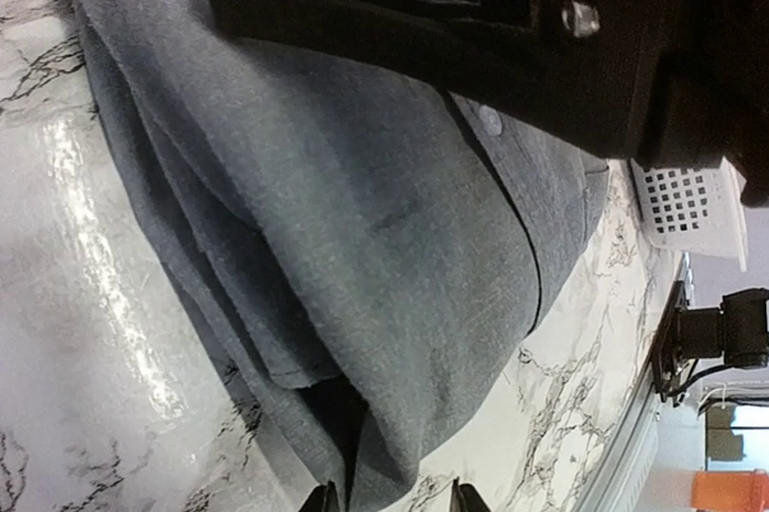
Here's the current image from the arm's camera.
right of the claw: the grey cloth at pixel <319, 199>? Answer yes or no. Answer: no
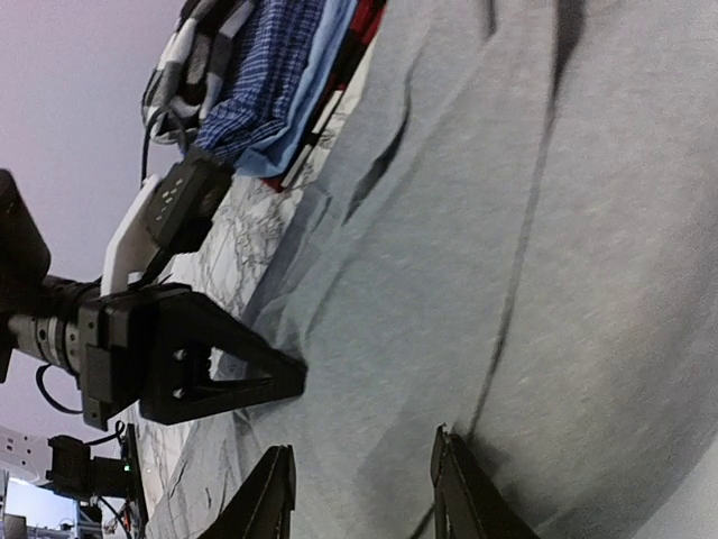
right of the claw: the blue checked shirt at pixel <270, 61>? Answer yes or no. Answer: no
